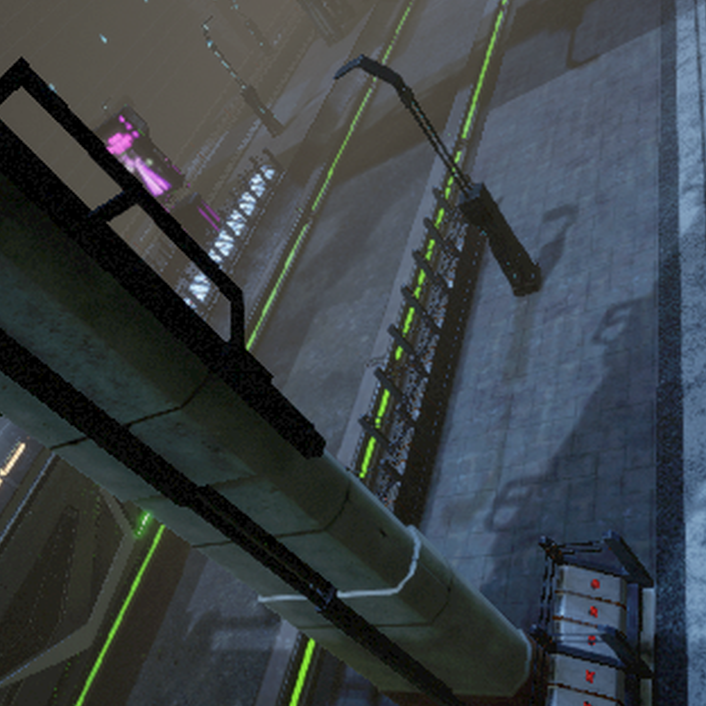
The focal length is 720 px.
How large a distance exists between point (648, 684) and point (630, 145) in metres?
12.1

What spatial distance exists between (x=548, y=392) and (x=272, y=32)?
49.5m

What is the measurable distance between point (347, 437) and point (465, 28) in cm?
2340

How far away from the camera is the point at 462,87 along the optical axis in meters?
26.0

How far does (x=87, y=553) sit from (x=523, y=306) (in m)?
10.9

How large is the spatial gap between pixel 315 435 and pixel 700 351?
797 cm

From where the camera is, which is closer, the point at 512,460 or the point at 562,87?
the point at 512,460

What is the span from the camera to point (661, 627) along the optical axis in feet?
28.9

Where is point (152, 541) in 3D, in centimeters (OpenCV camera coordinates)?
(-533, 508, 1887)

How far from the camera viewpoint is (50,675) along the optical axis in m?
14.6

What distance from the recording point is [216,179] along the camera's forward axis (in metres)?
36.6

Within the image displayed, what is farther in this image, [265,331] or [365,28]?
[365,28]

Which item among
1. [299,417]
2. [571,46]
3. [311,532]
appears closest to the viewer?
[299,417]

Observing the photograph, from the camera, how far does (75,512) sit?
16031 millimetres

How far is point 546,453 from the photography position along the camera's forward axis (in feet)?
38.8

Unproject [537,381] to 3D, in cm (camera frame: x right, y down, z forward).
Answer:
(333, 56, 1314)

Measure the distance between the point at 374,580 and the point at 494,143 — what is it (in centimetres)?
1638

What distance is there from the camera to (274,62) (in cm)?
4724

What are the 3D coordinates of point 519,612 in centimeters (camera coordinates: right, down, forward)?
(237, 373, 1011)

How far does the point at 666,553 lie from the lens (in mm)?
9435

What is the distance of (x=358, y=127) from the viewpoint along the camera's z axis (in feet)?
105

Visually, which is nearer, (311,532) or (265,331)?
(311,532)

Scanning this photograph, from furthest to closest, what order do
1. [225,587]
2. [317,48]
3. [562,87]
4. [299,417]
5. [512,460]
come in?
[317,48] > [562,87] > [225,587] > [512,460] > [299,417]
